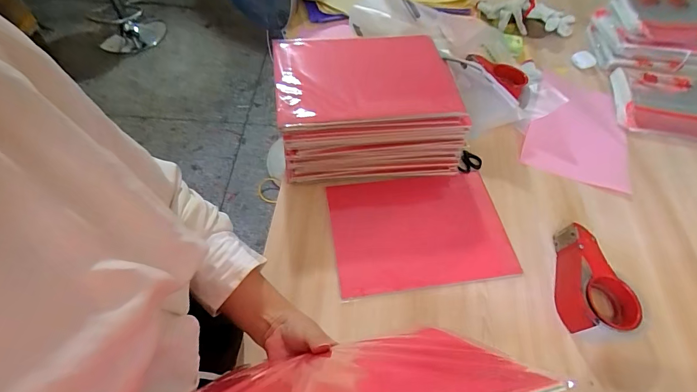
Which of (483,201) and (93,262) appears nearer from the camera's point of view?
(93,262)

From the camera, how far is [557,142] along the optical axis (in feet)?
2.318

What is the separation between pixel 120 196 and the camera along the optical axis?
248mm

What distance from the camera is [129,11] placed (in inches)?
90.61

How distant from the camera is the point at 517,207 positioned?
2.137 ft

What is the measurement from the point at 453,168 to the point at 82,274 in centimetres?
59.1

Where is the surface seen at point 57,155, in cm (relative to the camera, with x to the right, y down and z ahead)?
(-16.8, -2.4, 20.9)

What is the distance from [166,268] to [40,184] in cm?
11.3

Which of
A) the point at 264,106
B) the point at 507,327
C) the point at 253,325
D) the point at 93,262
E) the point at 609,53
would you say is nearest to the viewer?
the point at 93,262

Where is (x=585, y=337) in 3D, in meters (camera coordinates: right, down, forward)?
(0.354, 0.211, 0.539)

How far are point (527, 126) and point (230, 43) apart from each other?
6.306 ft

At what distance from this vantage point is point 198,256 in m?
0.338

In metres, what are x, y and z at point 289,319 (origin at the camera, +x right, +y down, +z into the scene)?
(-0.069, 0.145, 0.426)

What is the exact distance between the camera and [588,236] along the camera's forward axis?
56.1 cm

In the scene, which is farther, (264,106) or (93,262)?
(264,106)

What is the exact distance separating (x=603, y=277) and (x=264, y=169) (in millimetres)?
1392

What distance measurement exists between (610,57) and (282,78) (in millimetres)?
774

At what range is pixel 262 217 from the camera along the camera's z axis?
5.099ft

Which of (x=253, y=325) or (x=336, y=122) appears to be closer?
(x=253, y=325)

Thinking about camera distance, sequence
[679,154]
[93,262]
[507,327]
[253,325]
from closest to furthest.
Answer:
[93,262] → [253,325] → [507,327] → [679,154]

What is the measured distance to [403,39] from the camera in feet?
2.224

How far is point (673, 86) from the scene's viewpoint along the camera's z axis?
0.837 metres

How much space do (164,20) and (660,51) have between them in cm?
262.4
